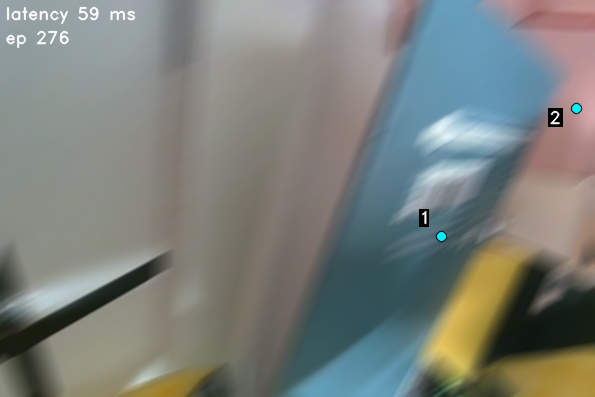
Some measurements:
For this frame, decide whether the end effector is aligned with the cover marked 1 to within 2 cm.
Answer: no
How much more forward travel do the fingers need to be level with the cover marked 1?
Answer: 2.3 cm
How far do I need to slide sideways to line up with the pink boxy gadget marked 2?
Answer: right by 7.1 cm
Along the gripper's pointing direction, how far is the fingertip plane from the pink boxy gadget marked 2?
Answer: 7.7 cm
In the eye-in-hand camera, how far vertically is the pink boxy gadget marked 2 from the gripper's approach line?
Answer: up by 4.2 cm
